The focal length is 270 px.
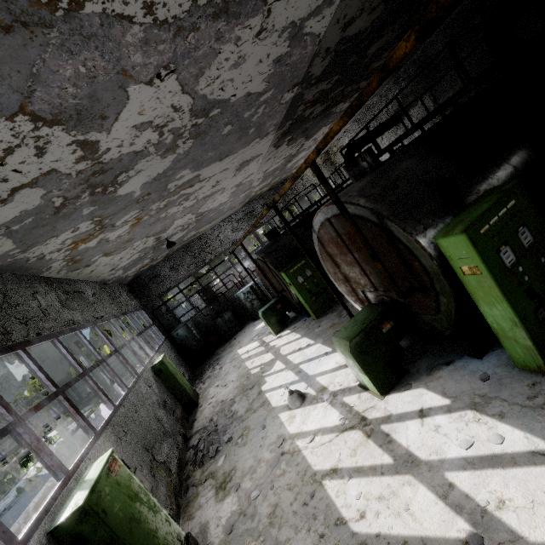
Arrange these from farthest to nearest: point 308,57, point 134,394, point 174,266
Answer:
point 174,266 > point 134,394 > point 308,57

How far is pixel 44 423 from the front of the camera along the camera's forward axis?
43031mm

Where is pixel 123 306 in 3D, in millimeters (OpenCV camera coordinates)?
(-7327, 1691, 13359)

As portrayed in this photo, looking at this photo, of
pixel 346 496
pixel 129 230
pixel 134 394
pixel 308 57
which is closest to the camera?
pixel 346 496

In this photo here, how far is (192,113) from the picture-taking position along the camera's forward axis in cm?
573

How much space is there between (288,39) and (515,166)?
4.99 meters

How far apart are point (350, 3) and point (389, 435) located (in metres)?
8.65

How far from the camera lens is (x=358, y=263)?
234 inches

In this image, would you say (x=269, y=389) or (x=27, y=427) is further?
(x=269, y=389)

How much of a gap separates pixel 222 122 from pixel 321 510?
818 centimetres

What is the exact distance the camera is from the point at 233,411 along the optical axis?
28.9ft

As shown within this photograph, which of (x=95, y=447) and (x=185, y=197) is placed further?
(x=185, y=197)

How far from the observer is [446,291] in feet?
14.4

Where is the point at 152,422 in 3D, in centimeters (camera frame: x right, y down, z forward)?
(-350, 440, 798)

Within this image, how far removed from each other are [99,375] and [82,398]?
2918 cm

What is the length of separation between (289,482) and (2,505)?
2589cm

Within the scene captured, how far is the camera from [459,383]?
4.61 metres

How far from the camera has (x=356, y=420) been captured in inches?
210

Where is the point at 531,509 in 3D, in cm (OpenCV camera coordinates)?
(268, 245, 282)

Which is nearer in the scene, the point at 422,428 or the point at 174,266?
the point at 422,428

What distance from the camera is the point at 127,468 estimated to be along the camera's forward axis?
191 inches

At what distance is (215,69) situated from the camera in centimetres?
498

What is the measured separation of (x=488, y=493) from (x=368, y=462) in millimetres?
1656
